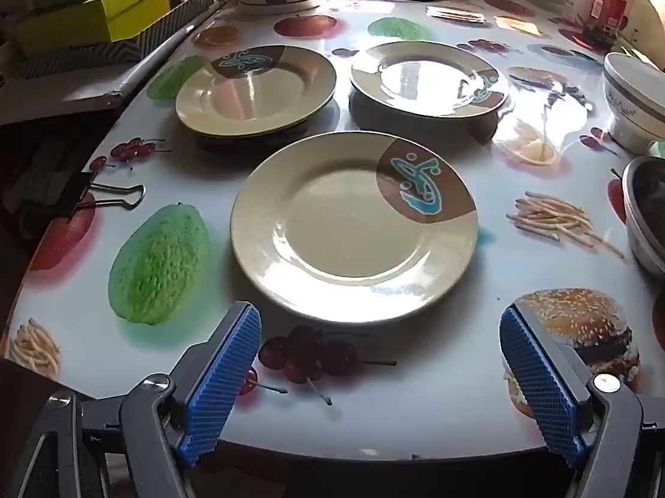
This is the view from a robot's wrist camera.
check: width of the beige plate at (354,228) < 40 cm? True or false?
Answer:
true
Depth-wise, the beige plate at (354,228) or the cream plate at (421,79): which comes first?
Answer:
the beige plate
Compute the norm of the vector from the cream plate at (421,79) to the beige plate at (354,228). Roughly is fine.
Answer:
0.18 m
